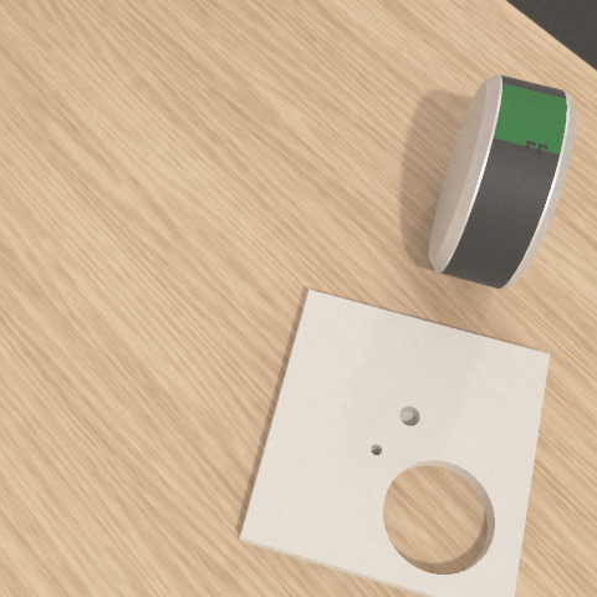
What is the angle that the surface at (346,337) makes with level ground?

0 deg

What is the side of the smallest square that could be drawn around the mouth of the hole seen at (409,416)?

0.8cm

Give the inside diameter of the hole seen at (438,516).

4.4cm

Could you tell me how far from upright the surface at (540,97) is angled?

67 deg

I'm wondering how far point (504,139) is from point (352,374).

11.2cm

